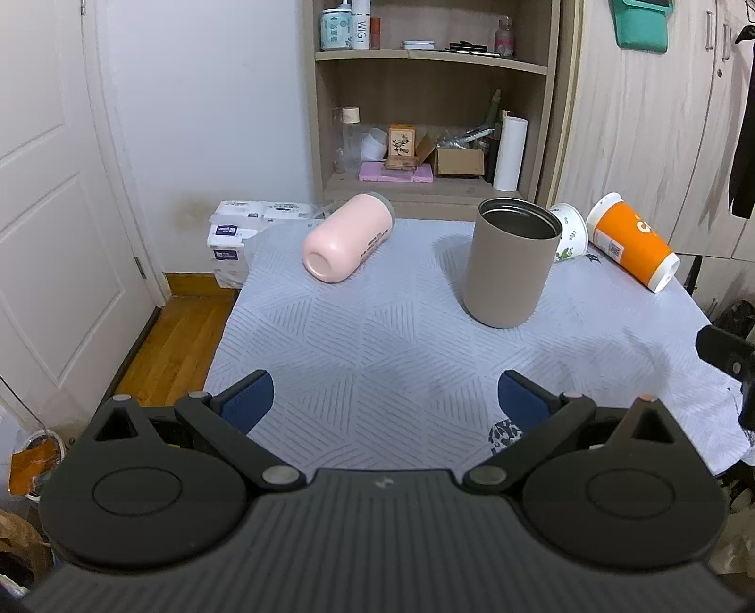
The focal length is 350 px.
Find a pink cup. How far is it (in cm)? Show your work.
Pixel: (348, 238)
Edge pixels: (328, 216), (368, 256)
Span in the image = sqrt((368 - 328)^2 + (256 - 216)^2) = 57 px
True span ≈ 5.9 cm
Distance from the camera = focal length * true span / span in the image = 350 * 5.9 / 57 = 36.2 cm
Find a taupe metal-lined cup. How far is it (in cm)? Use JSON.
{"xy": [514, 261], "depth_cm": 27.1}
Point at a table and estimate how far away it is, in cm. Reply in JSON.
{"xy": [378, 340], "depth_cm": 30.9}
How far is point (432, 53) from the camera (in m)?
0.562
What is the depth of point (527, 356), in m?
0.297
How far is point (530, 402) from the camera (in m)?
0.112
